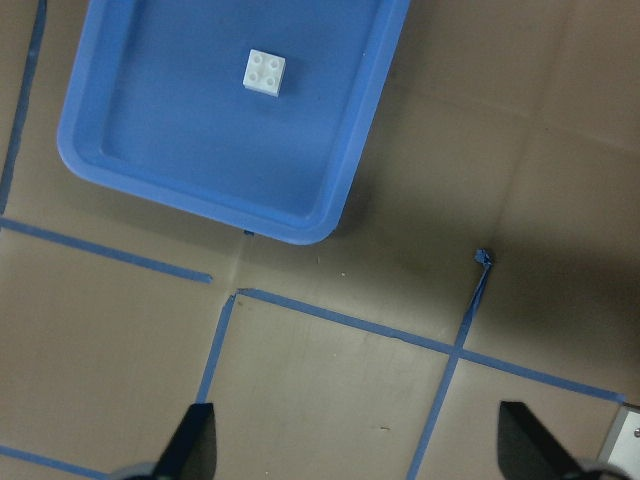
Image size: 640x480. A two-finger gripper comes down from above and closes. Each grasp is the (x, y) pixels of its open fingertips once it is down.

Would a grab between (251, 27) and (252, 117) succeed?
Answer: Yes

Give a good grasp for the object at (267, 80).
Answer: [[237, 66], [293, 83]]

